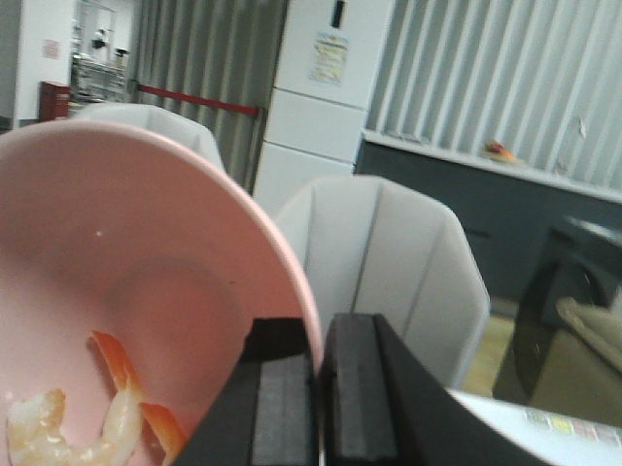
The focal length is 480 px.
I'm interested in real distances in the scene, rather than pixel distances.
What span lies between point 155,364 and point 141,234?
0.163 feet

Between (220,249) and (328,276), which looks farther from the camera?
(328,276)

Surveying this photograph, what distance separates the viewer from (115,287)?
18.0cm

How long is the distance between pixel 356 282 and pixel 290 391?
95.3cm

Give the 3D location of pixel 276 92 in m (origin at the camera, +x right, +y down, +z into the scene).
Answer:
(-0.194, -0.786, 2.912)

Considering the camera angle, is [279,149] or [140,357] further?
[279,149]

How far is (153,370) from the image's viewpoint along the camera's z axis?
0.18m

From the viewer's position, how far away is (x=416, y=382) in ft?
0.29

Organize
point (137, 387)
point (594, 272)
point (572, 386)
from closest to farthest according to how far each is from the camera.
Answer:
point (137, 387) → point (572, 386) → point (594, 272)

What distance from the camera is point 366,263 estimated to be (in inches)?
40.70

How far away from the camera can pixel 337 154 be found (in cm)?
294.1

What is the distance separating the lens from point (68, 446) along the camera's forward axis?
161 mm

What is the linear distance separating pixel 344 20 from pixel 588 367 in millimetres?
2231

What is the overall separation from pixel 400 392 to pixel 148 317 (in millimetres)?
123

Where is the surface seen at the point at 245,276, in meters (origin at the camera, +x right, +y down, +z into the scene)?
(-0.021, 0.018, 0.159)

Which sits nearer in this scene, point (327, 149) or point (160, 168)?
point (160, 168)

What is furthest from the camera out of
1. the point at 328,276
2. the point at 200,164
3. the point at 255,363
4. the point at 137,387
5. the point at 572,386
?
the point at 572,386

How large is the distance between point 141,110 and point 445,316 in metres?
1.05

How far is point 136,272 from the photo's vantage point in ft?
0.59

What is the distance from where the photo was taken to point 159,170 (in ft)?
0.47

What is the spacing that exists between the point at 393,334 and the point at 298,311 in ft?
0.09

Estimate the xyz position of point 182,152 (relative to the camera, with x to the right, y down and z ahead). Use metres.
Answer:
(-0.034, -0.019, 0.130)

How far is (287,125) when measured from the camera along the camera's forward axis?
294.9cm
